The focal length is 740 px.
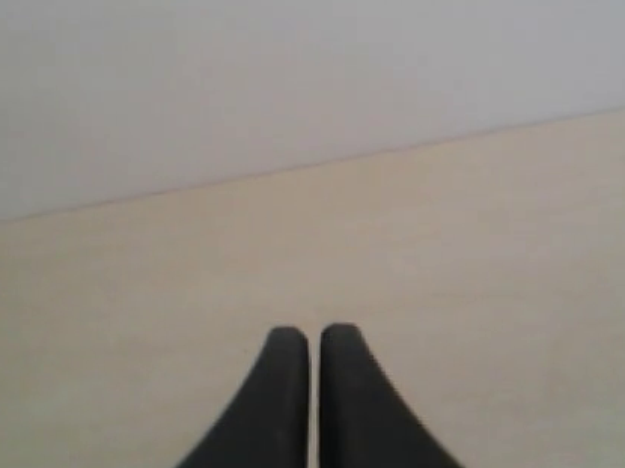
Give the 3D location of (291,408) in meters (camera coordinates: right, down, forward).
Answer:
(-0.003, 0.021, 0.092)

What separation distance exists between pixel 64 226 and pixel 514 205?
1.324 ft

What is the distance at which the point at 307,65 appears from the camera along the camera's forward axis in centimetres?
64.5

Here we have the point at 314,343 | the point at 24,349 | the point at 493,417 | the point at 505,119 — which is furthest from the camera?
the point at 505,119

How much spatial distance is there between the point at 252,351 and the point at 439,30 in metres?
0.33

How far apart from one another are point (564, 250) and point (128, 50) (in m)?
0.39

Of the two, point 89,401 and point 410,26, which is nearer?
point 89,401

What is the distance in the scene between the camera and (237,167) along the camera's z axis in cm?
70.0

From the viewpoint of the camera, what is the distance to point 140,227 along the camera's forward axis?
26.00 inches

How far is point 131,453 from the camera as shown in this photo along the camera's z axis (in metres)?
0.42

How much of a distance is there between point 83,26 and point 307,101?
0.662 ft

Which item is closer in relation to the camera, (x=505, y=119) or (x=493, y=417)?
(x=493, y=417)

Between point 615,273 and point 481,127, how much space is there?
0.798ft

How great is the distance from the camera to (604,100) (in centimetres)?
67.7

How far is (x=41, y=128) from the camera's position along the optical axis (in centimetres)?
66.9

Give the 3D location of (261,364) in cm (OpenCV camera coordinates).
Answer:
(-0.7, 1.8, 10.4)

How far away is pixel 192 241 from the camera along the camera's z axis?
621mm

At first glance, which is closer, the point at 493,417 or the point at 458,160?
the point at 493,417

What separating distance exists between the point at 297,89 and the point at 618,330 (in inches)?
13.65

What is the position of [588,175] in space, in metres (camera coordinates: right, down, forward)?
(0.222, -0.048, 0.597)

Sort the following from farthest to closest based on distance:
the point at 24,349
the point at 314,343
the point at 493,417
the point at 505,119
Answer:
1. the point at 505,119
2. the point at 24,349
3. the point at 493,417
4. the point at 314,343

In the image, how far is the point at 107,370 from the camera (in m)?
0.49

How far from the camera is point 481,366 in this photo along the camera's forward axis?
42.9 centimetres
